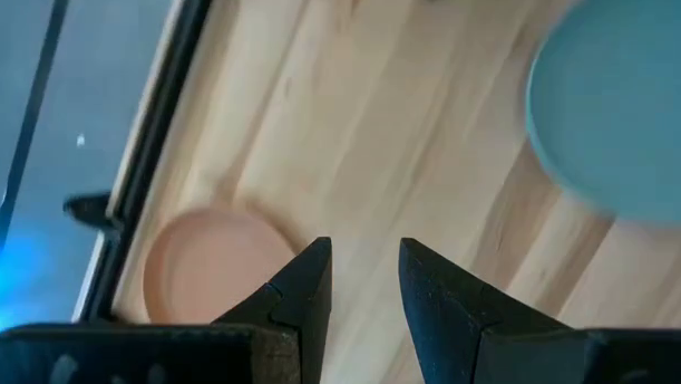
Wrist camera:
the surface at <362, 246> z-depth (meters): 0.340
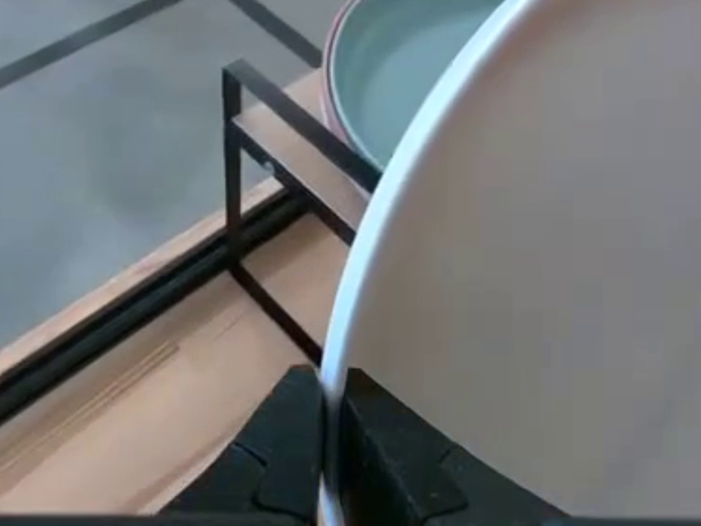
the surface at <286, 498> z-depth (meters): 0.060
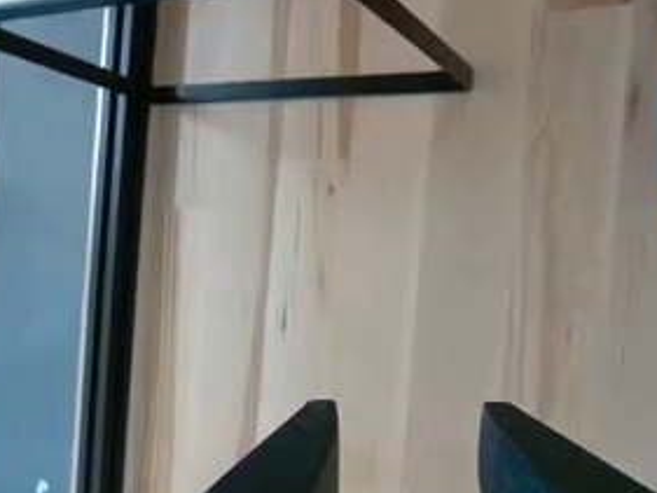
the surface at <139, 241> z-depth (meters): 0.469
